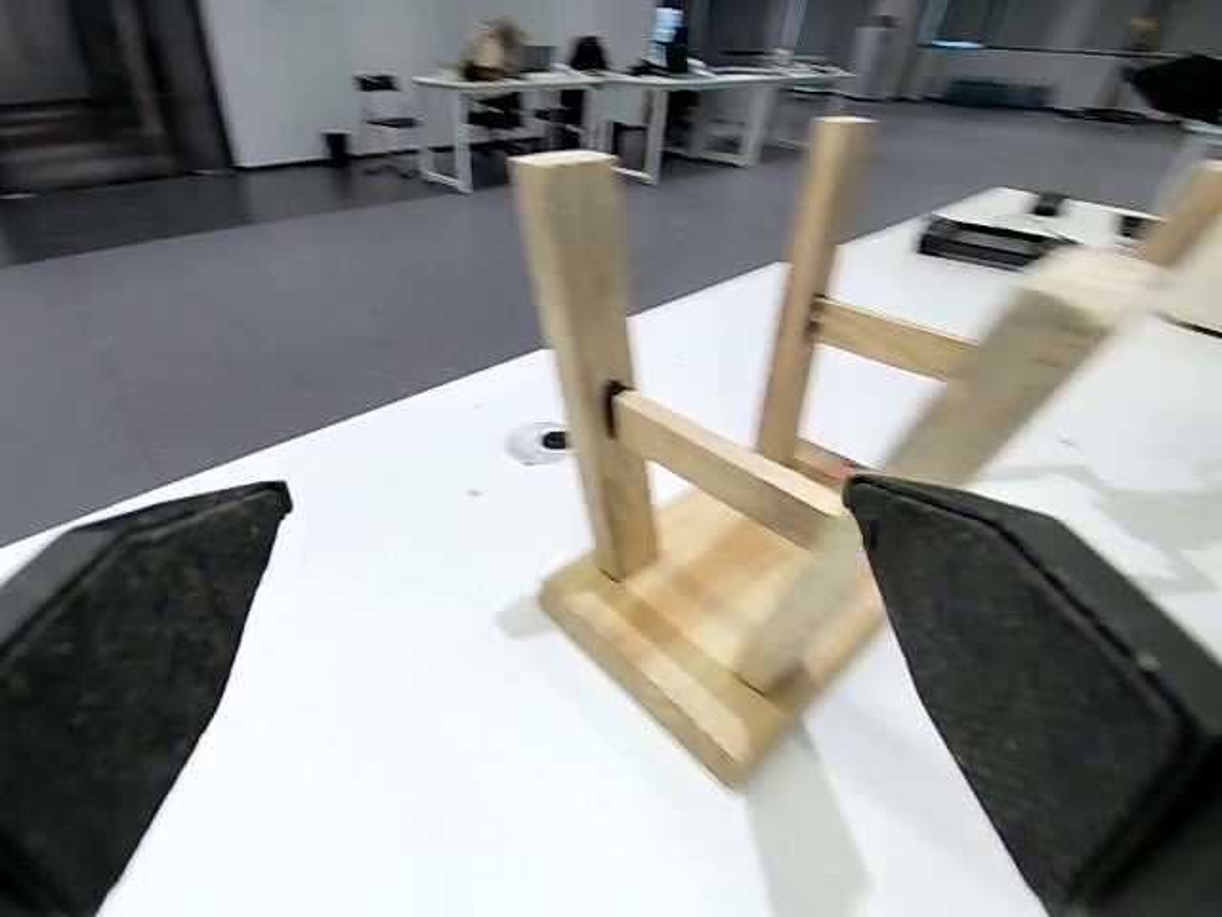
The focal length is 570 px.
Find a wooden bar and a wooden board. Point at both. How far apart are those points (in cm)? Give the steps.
Wooden bar: pixel (760, 488), depth ≈ 21.3 cm
Wooden board: pixel (669, 629), depth ≈ 30.8 cm
Gap across the image ≈ 8.1 cm
Depth gap = 30.8 − 21.3 = 9.5 cm
Straight-line distance = √(gap across the image² + depth gap²) = √(8.1² + 9.5²) = 12.5 cm
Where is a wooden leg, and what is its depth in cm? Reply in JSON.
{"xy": [583, 172], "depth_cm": 20.5}
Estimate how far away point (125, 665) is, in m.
0.063
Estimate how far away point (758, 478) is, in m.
0.212
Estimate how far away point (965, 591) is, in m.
0.069
